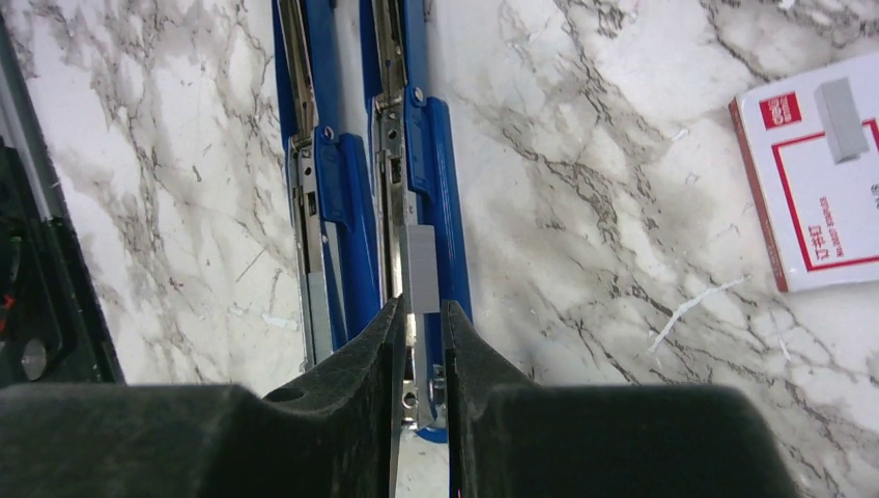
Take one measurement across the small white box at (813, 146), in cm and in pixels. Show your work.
True size ≈ 6.7 cm
Edges: (803, 73), (832, 283)
Apparent size = √((832 − 803)² + (283 − 73)²) = 212 px
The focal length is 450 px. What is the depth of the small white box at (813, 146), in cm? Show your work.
Distance = focal length × true size / apparent size = 450 × 6.7 / 212 = 14.2 cm
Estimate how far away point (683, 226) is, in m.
0.165
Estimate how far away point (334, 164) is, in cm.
21.2
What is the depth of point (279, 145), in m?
0.252
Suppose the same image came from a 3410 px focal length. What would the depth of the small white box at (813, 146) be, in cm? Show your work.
Distance = focal length × true size / apparent size = 3410 × 6.7 / 212 = 107.8 cm
